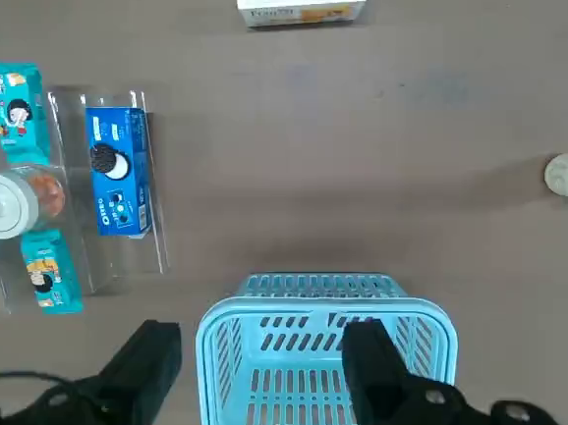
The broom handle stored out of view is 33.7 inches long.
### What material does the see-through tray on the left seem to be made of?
Plastic

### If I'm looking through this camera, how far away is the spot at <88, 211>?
24.3 inches

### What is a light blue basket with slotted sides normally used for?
Holding or carrying items

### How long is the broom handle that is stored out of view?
The broom handle is 33.7 inches long.

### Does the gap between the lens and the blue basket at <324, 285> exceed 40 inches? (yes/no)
no

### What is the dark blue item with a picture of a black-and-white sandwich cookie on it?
A box of cookies

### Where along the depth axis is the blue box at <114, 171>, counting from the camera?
20.4 inches

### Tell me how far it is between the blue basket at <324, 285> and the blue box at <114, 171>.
13.5 inches

